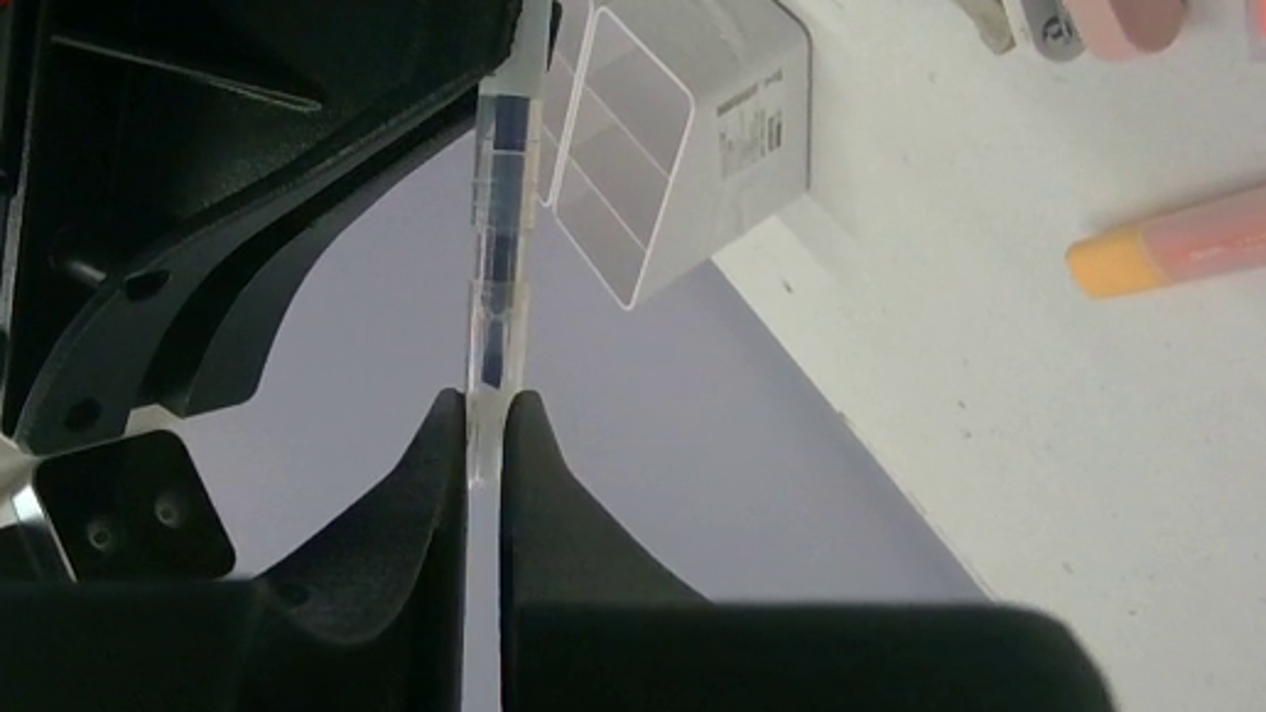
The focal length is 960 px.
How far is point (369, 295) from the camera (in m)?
0.989
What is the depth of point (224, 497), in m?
0.905
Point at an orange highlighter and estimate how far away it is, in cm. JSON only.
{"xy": [1254, 227], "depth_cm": 27.5}
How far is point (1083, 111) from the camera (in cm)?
33.1
